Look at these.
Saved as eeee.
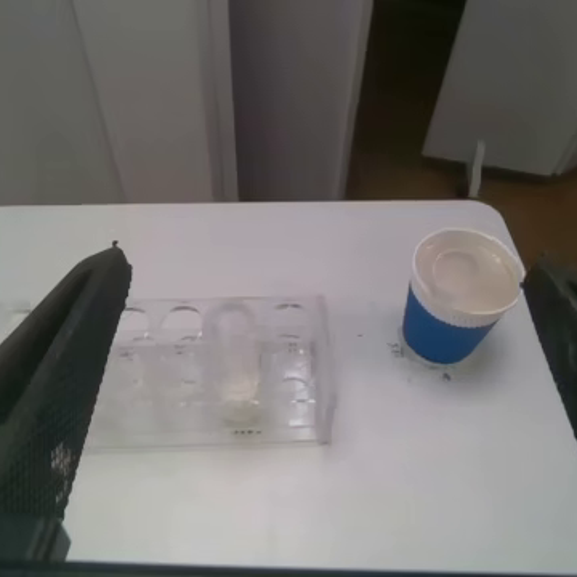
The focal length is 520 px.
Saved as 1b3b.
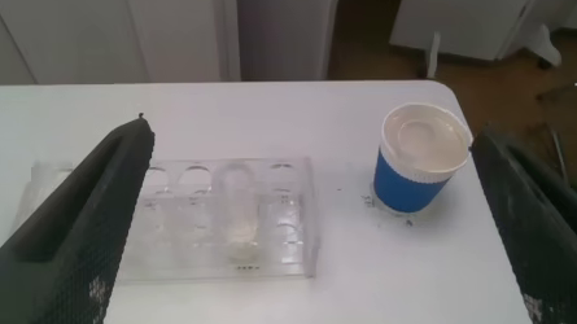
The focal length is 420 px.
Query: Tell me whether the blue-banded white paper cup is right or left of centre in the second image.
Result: right
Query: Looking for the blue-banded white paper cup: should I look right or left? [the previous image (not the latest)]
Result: right
